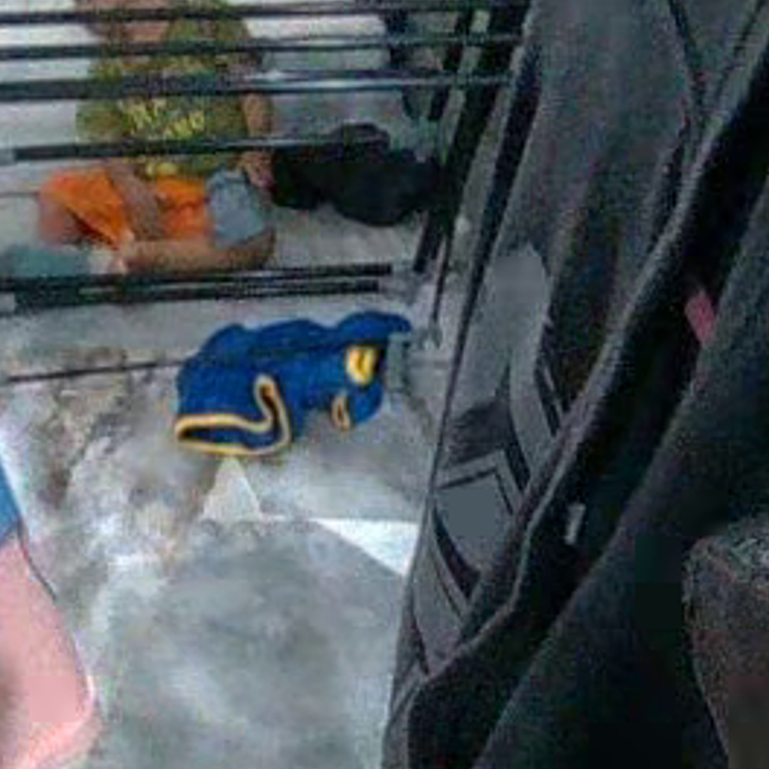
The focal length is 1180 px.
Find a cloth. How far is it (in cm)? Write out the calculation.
Position in the image: (251, 385)
Edges: (177, 398), (383, 377)
Apparent span = sqrt((383 - 177)^2 + (398 - 377)^2) = 207 px
Real span ≈ 22.3 cm
Depth = focal length * real span / apparent span = 1180 * 22.3 / 207 = 127.1 cm
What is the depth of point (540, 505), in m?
0.299
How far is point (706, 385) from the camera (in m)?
0.228
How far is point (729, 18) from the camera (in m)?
0.251
